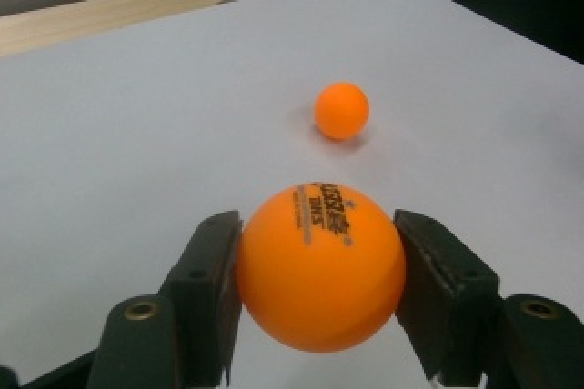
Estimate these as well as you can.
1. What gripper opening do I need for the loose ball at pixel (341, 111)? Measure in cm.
3.8 cm
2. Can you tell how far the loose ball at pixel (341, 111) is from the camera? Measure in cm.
27.3 cm
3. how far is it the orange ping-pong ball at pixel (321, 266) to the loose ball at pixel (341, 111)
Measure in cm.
22.4 cm
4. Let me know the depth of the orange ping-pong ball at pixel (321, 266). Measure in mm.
67 mm
